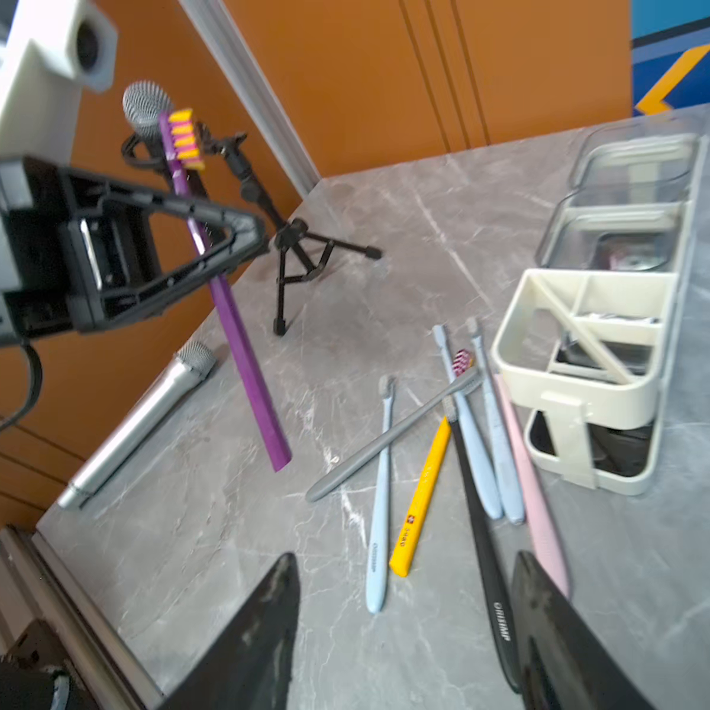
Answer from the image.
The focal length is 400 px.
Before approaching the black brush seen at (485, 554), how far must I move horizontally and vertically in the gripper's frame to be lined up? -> Right: 5.1 cm, down: 14.3 cm
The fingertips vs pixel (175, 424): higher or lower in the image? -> Lower
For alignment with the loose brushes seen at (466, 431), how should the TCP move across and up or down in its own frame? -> Right: 4.7 cm, down: 11.3 cm
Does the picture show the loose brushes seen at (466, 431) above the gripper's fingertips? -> Yes
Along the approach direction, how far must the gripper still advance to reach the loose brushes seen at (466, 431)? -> 19.7 cm
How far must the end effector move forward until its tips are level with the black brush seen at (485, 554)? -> 11.5 cm
